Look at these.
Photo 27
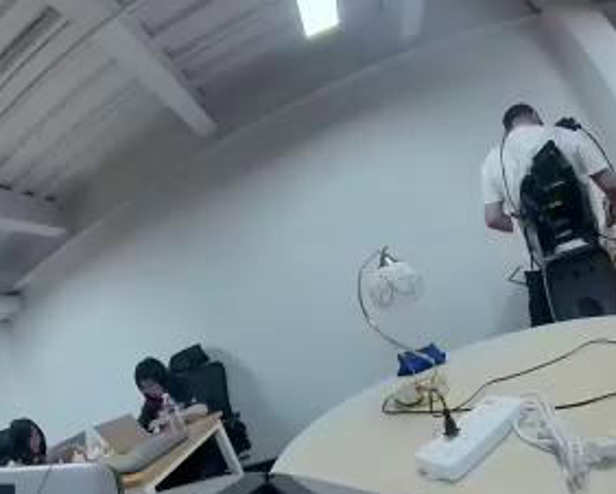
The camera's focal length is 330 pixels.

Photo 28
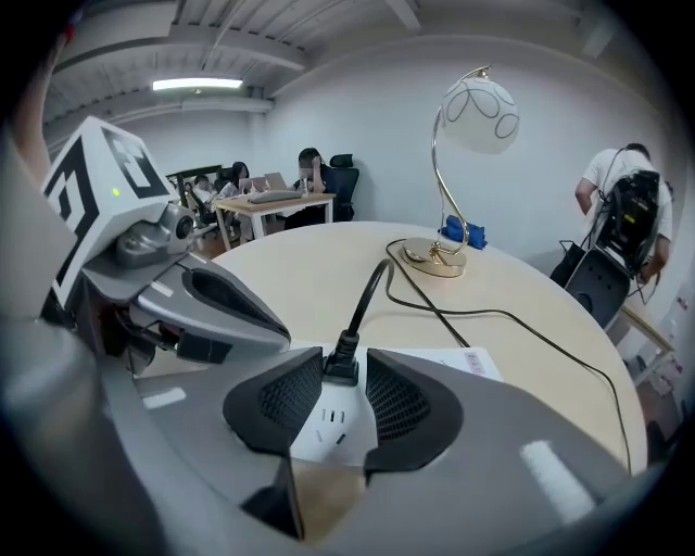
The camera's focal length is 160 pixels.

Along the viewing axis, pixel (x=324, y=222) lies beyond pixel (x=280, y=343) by 1.37 m.
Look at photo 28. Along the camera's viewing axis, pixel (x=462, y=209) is 1.25 m out.
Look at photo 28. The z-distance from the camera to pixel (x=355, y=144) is 1.57 m.
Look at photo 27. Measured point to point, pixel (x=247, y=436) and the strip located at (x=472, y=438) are 2.07 m apart.
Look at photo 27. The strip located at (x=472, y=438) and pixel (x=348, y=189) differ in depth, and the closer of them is the strip located at (x=472, y=438).
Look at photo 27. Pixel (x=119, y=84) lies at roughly 1.90 m from the camera.
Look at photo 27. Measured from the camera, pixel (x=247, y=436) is 2.06 m away.
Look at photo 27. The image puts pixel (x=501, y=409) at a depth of 0.47 m.
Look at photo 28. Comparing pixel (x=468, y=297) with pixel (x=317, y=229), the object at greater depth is pixel (x=317, y=229).
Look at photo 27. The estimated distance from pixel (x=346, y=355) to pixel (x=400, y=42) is 2.27 m.
